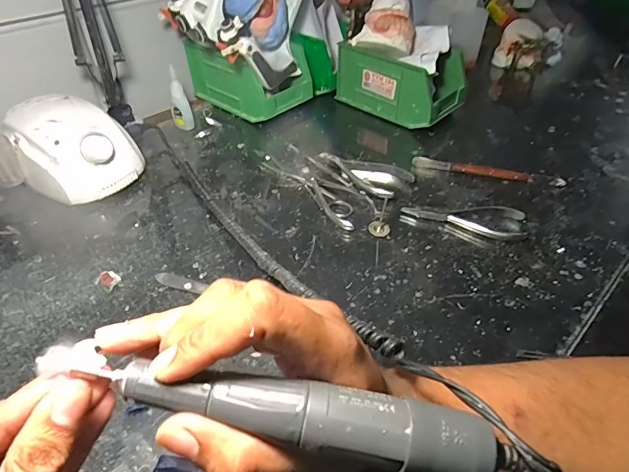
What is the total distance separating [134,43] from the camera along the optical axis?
22.81 inches

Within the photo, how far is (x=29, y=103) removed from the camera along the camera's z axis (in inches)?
18.90

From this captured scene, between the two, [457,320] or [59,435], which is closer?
[59,435]

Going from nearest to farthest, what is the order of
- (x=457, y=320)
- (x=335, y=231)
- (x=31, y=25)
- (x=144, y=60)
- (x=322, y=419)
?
(x=322, y=419) < (x=457, y=320) < (x=335, y=231) < (x=31, y=25) < (x=144, y=60)

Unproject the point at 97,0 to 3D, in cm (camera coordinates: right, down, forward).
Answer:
(-24.3, -26.4, 47.1)

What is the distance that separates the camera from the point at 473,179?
19.61 inches

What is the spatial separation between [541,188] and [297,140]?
0.31 metres

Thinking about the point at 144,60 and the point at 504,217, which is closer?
the point at 504,217

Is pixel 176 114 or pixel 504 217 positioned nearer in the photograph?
pixel 504 217

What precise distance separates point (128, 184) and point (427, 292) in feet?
1.16

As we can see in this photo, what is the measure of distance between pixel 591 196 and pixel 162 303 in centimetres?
47.4

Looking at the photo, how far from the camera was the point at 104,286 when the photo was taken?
38.0 cm

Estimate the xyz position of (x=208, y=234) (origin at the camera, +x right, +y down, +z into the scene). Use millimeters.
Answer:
(-110, -2, 437)

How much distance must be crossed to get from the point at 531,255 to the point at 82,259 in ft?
1.44

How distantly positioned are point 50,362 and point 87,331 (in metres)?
0.20

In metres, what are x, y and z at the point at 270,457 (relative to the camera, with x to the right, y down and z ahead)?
(-0.017, 0.083, 0.158)

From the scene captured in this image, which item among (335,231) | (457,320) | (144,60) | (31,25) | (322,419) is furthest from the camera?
(144,60)

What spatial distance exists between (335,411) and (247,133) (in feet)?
1.62

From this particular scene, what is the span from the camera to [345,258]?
0.41 metres

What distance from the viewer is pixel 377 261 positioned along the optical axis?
1.340ft

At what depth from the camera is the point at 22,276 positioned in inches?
15.38

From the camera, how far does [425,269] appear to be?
39.9 centimetres

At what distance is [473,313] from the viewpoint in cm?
36.0
